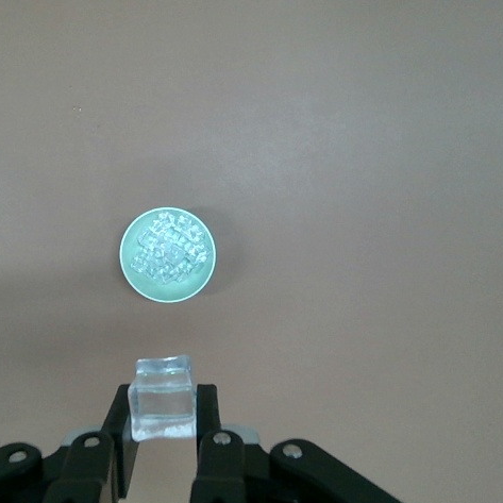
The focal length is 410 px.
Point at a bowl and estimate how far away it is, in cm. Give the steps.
Location: (130, 271)
Opposite edges: (119, 255), (216, 255)
Size in pixels = 216 − 119 = 97 px
Actual size ≈ 13.7 cm
Distance from the camera = focal length × actual size / size in pixels = 410 × 13.7 / 97 = 57.9 cm
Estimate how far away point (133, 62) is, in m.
0.591
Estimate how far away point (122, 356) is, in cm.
64.8
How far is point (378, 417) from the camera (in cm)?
64.6
